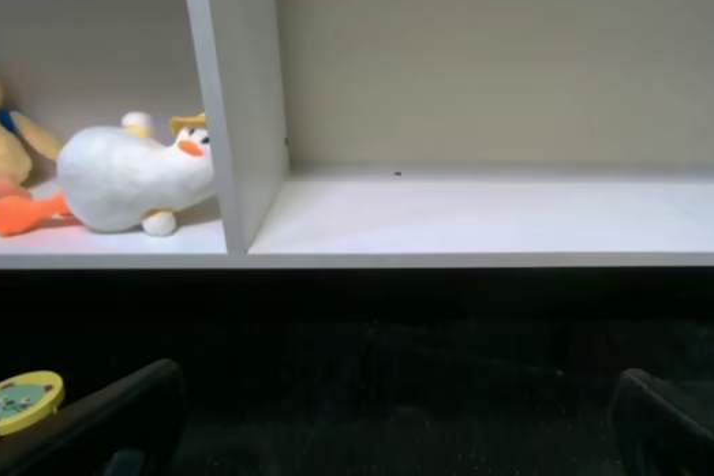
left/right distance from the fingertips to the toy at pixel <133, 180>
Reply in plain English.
The left/right displacement of the toy at pixel <133, 180> relative to the tool tip is 18.8 centimetres left.

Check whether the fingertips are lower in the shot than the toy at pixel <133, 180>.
Yes.

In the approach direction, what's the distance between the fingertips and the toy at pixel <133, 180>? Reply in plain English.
Looking down the gripper's axis, the fingertips are behind the toy at pixel <133, 180> by 21.2 centimetres.

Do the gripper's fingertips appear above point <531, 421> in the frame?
Yes.

